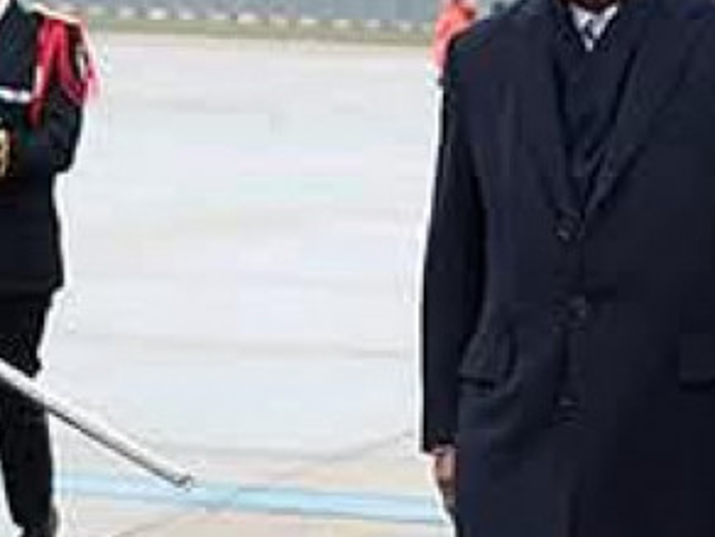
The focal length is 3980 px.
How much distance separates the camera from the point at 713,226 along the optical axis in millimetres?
5673

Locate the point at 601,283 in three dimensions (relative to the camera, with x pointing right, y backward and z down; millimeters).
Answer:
(345, -5633, 21)

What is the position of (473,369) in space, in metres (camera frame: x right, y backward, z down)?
(0.17, -5.71, 0.14)

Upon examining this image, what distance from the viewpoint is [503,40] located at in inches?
225

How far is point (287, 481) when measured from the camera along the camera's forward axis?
1142cm

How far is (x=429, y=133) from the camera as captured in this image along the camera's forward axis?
31384 mm

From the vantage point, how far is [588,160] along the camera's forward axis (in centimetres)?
567

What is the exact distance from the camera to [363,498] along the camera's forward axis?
11111 mm

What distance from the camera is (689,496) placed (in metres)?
5.66

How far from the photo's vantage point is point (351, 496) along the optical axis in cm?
1115

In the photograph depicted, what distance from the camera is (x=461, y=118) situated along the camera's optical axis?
5773mm

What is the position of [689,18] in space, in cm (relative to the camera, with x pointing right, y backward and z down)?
(48, -570, -36)

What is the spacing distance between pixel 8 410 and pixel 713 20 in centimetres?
427
